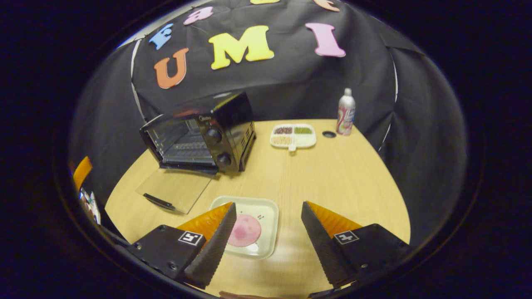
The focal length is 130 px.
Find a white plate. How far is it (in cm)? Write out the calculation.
Position in the image: (304, 140)
Endpoints: (270, 137), (316, 137)
Apparent span = 316 - 270 = 46 px
Real span ≈ 16.1 cm
Depth = focal length · real span / apparent span = 130 · 16.1 / 46 = 45.5 cm
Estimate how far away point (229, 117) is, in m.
0.30
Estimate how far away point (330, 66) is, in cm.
49.5
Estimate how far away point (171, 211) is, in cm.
25.7
